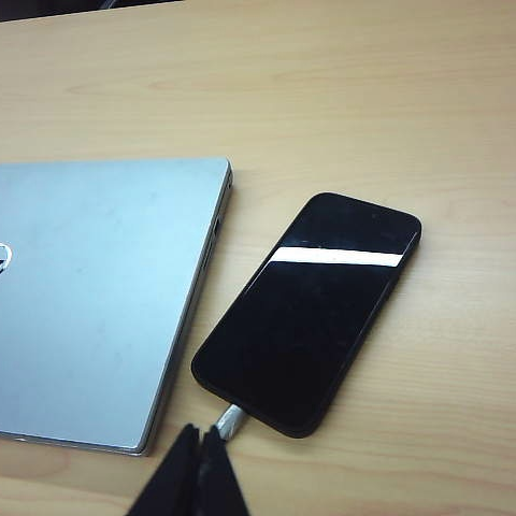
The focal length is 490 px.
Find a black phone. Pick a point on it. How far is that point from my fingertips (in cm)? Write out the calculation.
Where the fingertips would meet: at (203, 446), depth ≈ 9.6 cm
Black phone: at (282, 348), depth ≈ 27.5 cm
Ahead = object depth - fingertip depth = 27.5 - 9.6 = 17.9 cm
Right of the fingertips ≈ 2.8 cm
Down from the fingertips ≈ 1.5 cm
Straight-line distance = √(ahead² + right² + down²) = √(17.9² + 2.8² + 1.5²) = 18.2 cm
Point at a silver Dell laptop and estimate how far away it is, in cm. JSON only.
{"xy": [53, 274], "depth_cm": 33.4}
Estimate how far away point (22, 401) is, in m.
0.27
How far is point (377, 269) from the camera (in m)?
0.30
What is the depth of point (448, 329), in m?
0.28
